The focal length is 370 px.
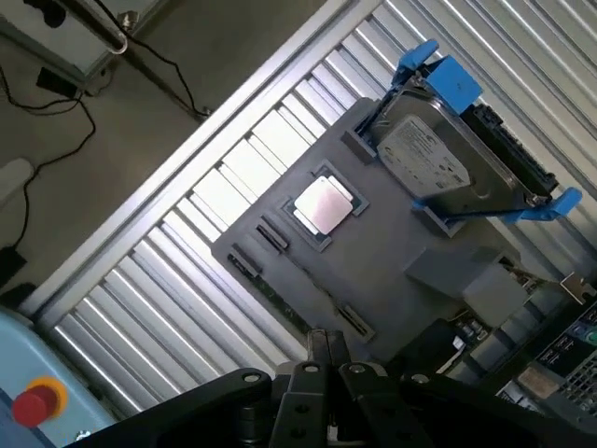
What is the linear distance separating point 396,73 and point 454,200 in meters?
0.114

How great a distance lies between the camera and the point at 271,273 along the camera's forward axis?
343 mm

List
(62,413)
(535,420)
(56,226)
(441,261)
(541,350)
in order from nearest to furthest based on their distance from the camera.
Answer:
(535,420) → (441,261) → (62,413) → (541,350) → (56,226)

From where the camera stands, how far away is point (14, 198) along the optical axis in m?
1.229

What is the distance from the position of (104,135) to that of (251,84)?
3.528 feet

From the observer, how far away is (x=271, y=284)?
0.344 meters

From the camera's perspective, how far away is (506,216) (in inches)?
8.88

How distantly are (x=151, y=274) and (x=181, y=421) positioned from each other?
0.298 metres

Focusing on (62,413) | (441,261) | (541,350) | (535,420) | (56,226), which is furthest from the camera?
(56,226)

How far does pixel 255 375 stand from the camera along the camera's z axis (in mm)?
104

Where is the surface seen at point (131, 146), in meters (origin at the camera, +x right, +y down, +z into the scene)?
(-0.551, -0.273, 1.214)

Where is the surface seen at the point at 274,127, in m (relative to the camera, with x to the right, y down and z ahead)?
(-0.022, -0.096, 0.348)

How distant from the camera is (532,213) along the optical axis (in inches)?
8.06

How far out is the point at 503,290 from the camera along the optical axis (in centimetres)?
20.6

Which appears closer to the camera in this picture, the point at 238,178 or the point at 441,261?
the point at 441,261

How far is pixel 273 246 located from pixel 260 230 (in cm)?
1.9

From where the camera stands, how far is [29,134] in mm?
1230

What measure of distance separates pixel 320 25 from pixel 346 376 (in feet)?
1.103

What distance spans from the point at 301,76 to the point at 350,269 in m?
0.188

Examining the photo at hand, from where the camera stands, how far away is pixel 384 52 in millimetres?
349

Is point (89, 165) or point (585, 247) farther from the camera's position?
point (89, 165)

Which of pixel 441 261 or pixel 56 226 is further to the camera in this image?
pixel 56 226

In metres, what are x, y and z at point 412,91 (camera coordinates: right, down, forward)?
(0.065, -0.077, 0.207)
